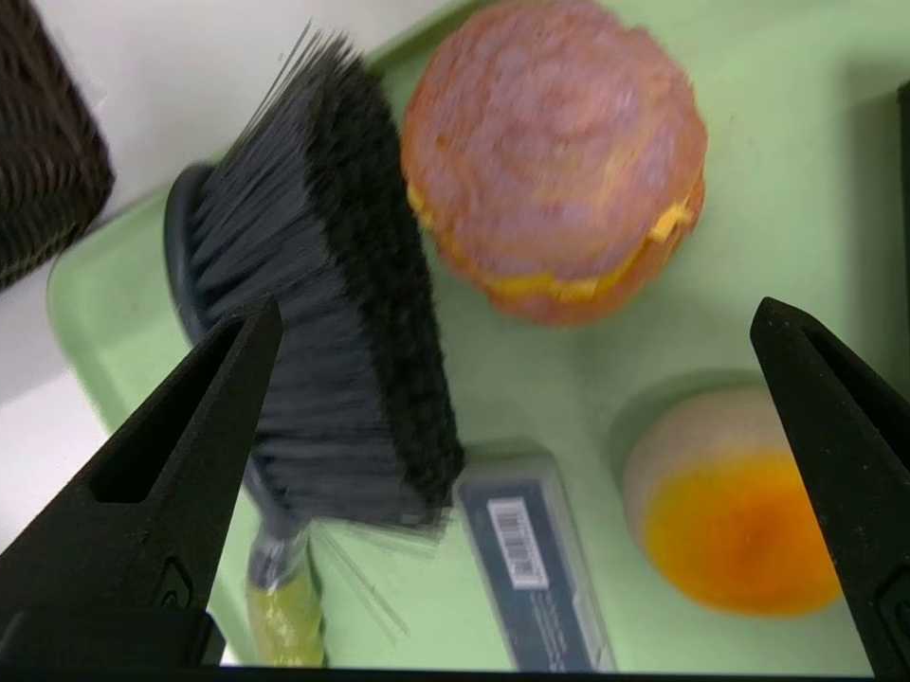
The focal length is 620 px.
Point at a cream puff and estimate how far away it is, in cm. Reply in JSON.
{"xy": [556, 156], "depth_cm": 12.4}
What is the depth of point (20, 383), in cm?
31.6
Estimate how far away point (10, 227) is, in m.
0.20
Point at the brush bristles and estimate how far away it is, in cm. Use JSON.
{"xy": [323, 312], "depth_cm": 16.6}
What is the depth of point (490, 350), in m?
0.21
